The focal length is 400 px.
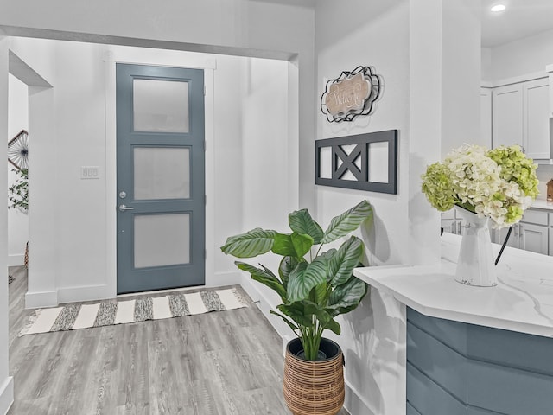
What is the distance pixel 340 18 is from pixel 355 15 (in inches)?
6.4

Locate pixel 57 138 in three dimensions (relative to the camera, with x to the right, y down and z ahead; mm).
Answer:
(-2112, -662, 3855)

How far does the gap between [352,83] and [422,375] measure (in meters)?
1.45

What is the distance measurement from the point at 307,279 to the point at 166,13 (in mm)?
1685

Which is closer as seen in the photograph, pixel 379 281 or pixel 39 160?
pixel 379 281

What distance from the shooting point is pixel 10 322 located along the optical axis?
3.41 metres

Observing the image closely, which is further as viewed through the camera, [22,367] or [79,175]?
[79,175]

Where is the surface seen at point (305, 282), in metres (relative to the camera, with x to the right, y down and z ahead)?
(0.12, 0.32, 1.70)

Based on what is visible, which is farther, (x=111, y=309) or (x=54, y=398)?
(x=111, y=309)

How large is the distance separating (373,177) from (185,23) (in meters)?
1.38

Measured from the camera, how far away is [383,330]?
1.91 meters

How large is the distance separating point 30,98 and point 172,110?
129cm

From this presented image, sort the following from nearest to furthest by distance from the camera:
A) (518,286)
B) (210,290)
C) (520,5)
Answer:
(518,286), (520,5), (210,290)

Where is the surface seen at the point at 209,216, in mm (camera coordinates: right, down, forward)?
(-741, 100, 4426)

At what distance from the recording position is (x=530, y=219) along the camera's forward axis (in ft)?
11.9

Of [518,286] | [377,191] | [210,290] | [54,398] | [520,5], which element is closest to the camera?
[518,286]

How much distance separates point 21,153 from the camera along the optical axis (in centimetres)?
538

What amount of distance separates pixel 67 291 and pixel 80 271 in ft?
0.74

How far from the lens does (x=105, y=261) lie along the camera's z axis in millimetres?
4078

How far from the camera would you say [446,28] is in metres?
1.65

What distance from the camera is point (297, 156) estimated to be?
2.60m

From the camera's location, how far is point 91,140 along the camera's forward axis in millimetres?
3957

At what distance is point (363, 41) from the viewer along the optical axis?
2.08m
